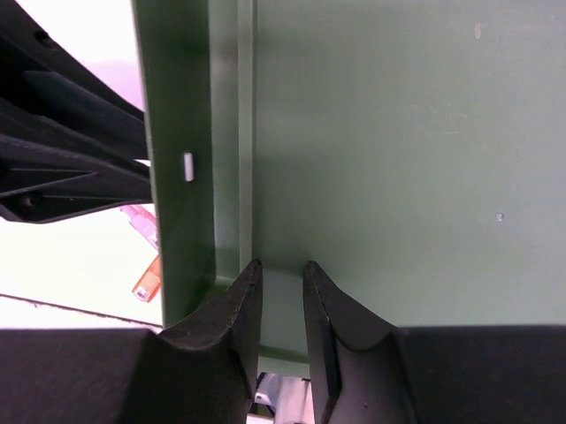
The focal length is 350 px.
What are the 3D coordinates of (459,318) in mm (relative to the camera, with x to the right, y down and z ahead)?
(72, 43, 147)

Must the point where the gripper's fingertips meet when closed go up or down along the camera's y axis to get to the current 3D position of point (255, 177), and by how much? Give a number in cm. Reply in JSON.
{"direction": "up", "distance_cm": 3.7}

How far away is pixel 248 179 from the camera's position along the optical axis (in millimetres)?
138

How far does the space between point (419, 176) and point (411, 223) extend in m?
0.019

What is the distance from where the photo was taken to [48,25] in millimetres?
340

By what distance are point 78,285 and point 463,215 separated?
48.3 cm

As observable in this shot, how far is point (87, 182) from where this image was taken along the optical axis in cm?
17.4

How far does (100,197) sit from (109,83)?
232mm

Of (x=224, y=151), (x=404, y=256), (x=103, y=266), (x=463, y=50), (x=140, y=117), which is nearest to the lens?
(x=463, y=50)

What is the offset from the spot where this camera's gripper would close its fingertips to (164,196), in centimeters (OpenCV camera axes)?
(-5.1, -3.0, 0.1)

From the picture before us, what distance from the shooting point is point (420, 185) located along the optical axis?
5.13 inches

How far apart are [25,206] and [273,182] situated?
13.2 centimetres

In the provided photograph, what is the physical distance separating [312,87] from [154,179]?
0.072 meters

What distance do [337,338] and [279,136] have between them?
0.082 metres

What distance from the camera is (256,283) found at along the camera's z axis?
0.127m

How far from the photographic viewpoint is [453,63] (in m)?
0.116

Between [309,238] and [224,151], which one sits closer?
[309,238]

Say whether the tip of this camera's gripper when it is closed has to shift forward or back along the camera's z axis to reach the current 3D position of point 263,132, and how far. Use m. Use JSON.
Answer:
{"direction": "back", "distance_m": 0.018}

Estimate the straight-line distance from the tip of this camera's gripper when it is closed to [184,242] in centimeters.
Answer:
5.5

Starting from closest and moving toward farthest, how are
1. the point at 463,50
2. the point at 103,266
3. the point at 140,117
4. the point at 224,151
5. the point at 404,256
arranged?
the point at 463,50
the point at 404,256
the point at 140,117
the point at 224,151
the point at 103,266

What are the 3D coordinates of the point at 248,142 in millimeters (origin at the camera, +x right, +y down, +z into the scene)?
(-15, -28, 132)

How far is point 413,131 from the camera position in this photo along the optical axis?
0.124m

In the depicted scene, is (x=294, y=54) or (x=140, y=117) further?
(x=140, y=117)

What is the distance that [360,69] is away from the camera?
4.71 inches

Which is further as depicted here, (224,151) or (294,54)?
(224,151)

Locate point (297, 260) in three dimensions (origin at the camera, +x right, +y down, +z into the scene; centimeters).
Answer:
(0.3, 1.9, 14.9)

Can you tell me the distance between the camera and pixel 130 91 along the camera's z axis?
13.86 inches
